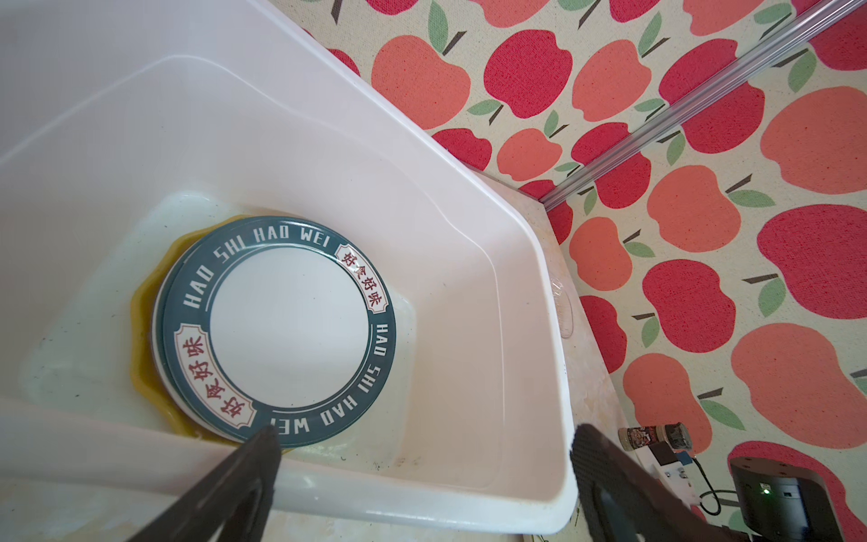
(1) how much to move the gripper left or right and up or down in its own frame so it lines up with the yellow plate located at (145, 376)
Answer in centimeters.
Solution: left by 18.4cm, down by 6.1cm
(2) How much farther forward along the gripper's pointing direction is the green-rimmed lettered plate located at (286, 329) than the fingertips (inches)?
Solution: 5.6in
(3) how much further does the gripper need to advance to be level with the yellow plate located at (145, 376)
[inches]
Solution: 3.3in
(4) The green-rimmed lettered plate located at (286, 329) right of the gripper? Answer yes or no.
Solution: no
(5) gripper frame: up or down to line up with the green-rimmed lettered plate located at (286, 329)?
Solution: down
